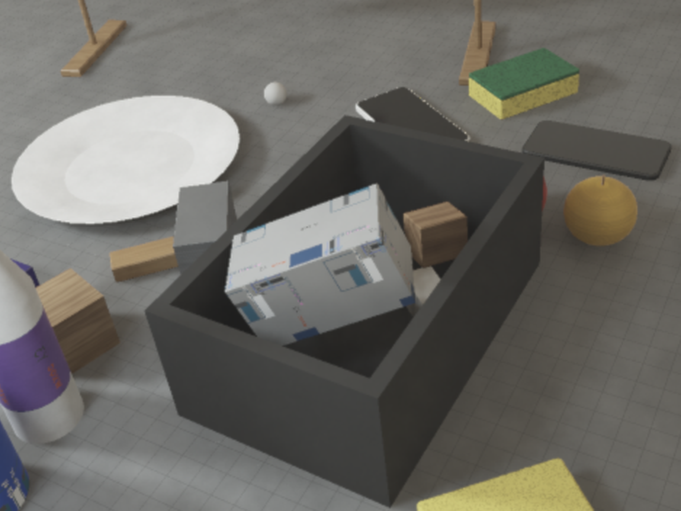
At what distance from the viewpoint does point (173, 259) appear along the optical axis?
891mm

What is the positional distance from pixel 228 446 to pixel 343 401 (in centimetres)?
15.4

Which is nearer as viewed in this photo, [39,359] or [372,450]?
[372,450]

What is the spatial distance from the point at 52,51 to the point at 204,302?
30.14 inches

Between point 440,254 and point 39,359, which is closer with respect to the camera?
point 39,359

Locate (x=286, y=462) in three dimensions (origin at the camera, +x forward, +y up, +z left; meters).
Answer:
(0.699, -0.161, 0.042)

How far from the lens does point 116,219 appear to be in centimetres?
93.7

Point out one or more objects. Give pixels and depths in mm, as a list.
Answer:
- phone (598, 150): 967 mm
- box (321, 269): 664 mm

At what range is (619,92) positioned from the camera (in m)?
1.07

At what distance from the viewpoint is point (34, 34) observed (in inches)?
54.21

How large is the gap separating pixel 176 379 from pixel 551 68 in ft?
2.00

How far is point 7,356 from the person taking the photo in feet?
2.21

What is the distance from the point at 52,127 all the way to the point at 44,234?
19.7 cm

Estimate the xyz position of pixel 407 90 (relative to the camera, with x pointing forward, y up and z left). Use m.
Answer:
(1.107, 0.204, -0.083)

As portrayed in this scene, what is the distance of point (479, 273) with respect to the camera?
69.9 centimetres

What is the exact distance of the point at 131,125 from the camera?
1.11 m

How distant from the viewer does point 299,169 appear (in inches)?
31.37
